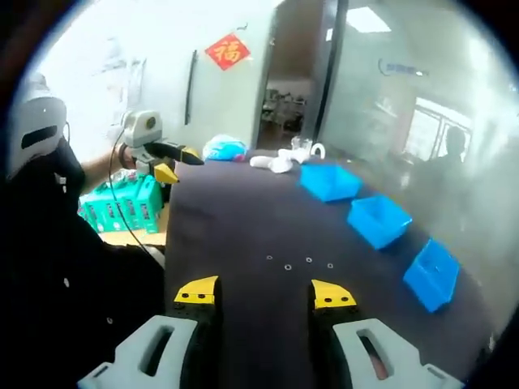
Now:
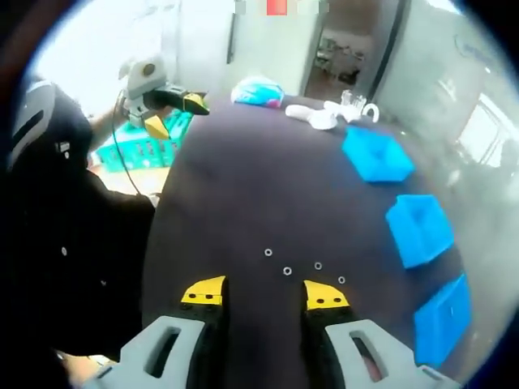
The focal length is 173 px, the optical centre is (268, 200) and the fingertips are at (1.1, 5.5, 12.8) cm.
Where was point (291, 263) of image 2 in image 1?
[288, 261]
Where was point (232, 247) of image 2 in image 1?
[239, 259]
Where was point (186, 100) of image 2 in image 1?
[184, 153]
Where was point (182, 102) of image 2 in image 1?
[180, 154]
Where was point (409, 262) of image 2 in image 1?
[379, 244]
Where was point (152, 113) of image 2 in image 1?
[158, 161]
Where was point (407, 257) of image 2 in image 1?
[376, 241]
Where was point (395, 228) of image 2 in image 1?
[358, 225]
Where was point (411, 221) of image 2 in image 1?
[370, 217]
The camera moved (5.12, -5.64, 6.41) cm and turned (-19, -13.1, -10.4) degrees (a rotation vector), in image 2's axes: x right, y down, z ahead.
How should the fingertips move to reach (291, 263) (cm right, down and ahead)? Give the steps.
Same point in image 1: (288, 261)
Lens distortion: small
Corrected for the turn = (288, 261) rotated by (19, 13.1, 10.4) degrees = (321, 209)
Disparity in y = 209 - 263 = -54 px
Pixels from centre = 209 - 200 = 9 px
Depth = (focal length · move down - pixels from centre · move ahead) / disparity = (173 · (-5.64) - 9 · 6.41) / (-54) = (-975.72 - 57.69) / (-54) = -1033.41 / (-54) = 19.1 cm
Right of the camera ≈ 2.6 cm
Down from the camera ≈ 7.4 cm
Offset = (right, down, depth) - fingertips = (2.6, 7.4, 19.1) - (1.1, 5.5, 12.8) = (1.5, 1.9, 6.3) cm
If I closed now, would that point be between the fingertips? no
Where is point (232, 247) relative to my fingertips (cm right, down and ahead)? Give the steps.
Same point in image 1: (239, 259)
Lens distortion: small
Corrected for the turn = (239, 259) rotated by (19, 13.1, 10.4) degrees = (275, 197)
Disparity in y = 197 - 247 = -50 px
Pixels from centre = 197 - 200 = -3 px
Depth = (focal length · move down - pixels from centre · move ahead) / disparity = (173 · (-5.64) - (-3) · 6.41) / (-50) = (-975.72 - (-19.23)) / (-50) = -956.49 / (-50) = 19.1 cm
Right of the camera ≈ -4.2 cm
Down from the camera ≈ 5.5 cm
Offset = (right, down, depth) - fingertips = (-4.2, 5.5, 19.1) - (1.1, 5.5, 12.8) = (-5.3, 0.0, 6.3) cm
If I closed now, would that point be between the fingertips? no
